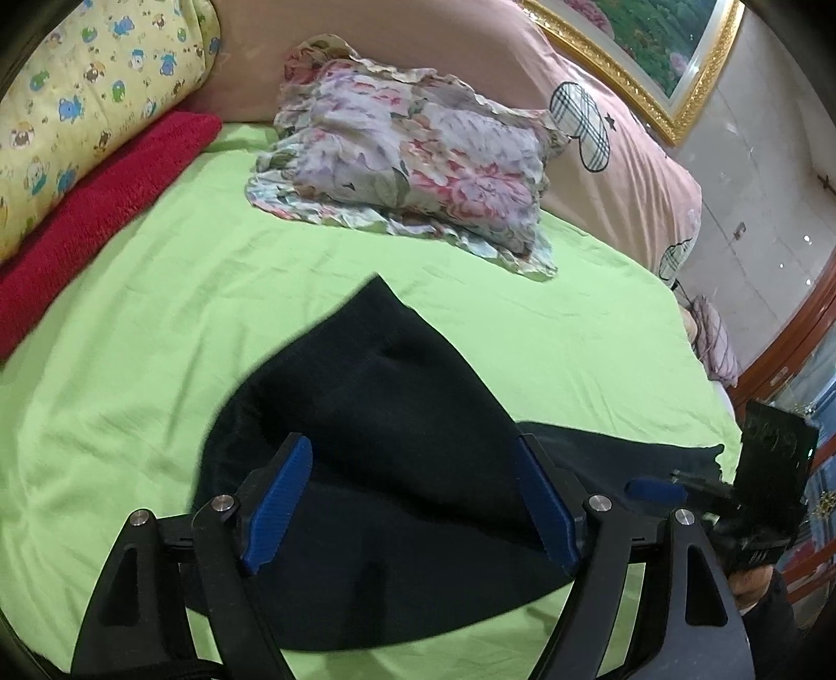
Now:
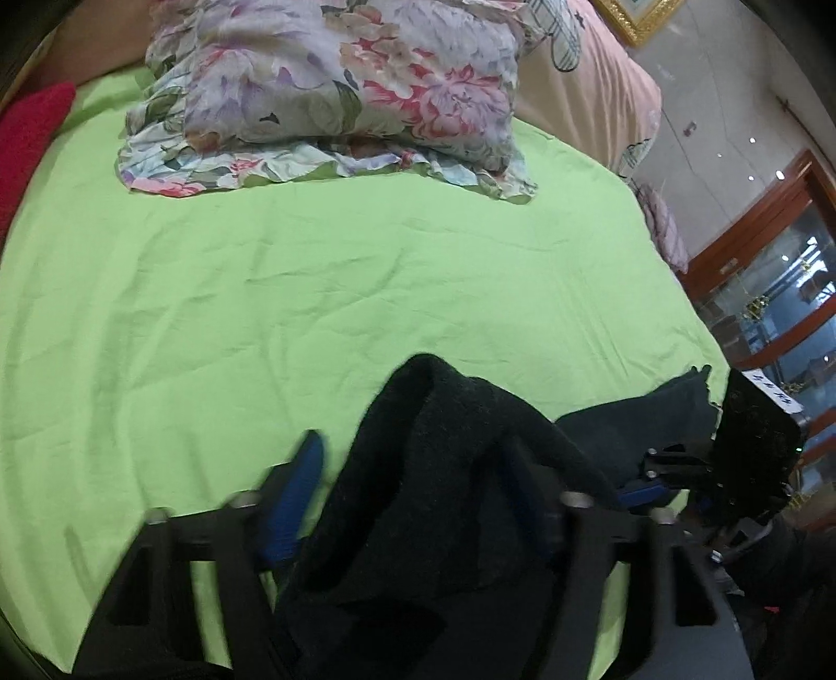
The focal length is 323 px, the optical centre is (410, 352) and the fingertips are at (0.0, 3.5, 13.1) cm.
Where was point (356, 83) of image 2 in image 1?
[407, 171]
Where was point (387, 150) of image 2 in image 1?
[428, 223]
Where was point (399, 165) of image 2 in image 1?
[434, 234]
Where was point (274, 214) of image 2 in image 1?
[337, 242]
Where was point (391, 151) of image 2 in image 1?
[431, 224]
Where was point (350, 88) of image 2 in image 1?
[403, 173]
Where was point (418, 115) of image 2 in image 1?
[450, 199]
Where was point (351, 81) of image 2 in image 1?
[404, 169]
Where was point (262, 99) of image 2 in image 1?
[345, 171]
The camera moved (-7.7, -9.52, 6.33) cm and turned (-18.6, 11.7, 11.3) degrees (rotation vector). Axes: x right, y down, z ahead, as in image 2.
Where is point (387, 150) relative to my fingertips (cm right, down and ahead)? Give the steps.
In image 1: (428, 223)
Lens distortion: large, but it has little effect on this depth
Corrected for the turn = (428, 223) rotated by (18.6, -11.7, -11.3) degrees = (314, 79)
Shift in x = 314 − 387 = -73 px
Pixels from centre = 314 − 410 = -96 px
Depth = (focal length × move right − pixels from centre × move ahead) ÷ shift = (323 × (-7.7) − (-96) × 6.33) ÷ (-73) = (-2487.1 − (-607.68)) ÷ (-73) = -1879.42 ÷ (-73) = 25.7 cm
Right of the camera ≈ -2.1 cm
Down from the camera ≈ -18.7 cm
From the fingertips = (right, down, depth) − fingertips = (-2.1, -18.7, 25.7) − (0.0, 3.5, 13.1) = (-2.1, -22.2, 12.6) cm
Would closing now pinch that exact spot? no
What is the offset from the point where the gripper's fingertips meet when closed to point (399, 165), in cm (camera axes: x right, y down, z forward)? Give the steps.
In image 1: (434, 234)
Lens distortion: large, but it has little effect on this depth
Corrected for the turn = (434, 234) rotated by (18.6, -11.7, -11.3) degrees = (325, 95)
Shift in x = 325 − 399 = -74 px
Pixels from centre = 325 − 410 = -85 px
Depth = (focal length × move right − pixels from centre × move ahead) ÷ shift = (323 × (-7.7) − (-85) × 6.33) ÷ (-74) = (-2487.1 − (-538.05)) ÷ (-74) = -1949.05 ÷ (-74) = 26.3 cm
Right of the camera ≈ -1.1 cm
Down from the camera ≈ -17.3 cm
From the fingertips = (right, down, depth) − fingertips = (-1.1, -17.3, 26.3) − (0.0, 3.5, 13.1) = (-1.1, -20.8, 13.2) cm
Would closing now pinch that exact spot? no
